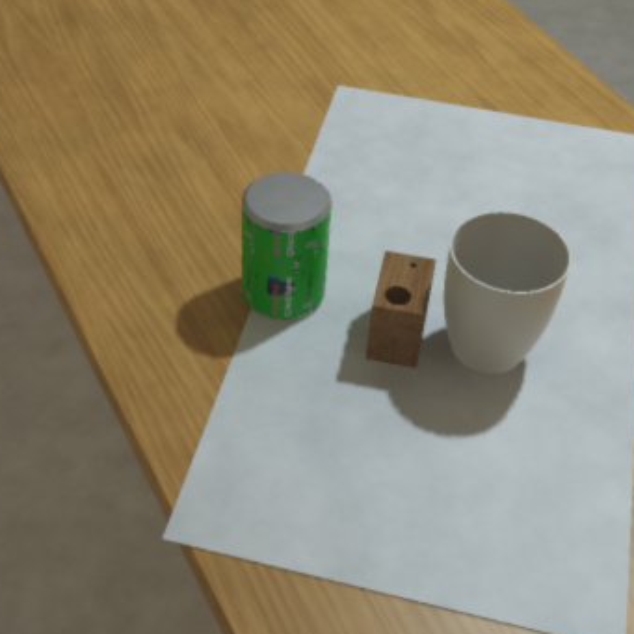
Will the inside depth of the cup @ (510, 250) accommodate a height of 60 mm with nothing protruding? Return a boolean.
True
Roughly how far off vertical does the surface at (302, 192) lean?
90°
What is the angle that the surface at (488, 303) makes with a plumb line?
1°
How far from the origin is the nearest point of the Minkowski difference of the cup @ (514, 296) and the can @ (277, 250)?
100 mm
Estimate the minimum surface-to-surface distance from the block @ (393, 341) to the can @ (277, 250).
47 mm
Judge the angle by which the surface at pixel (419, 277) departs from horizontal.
1°
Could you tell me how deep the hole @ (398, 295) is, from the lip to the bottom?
15 mm
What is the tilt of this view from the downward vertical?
44°
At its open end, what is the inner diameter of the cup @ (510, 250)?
90 mm
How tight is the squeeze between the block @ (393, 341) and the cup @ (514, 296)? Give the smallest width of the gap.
10 mm
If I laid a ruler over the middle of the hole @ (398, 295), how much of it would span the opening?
22 mm
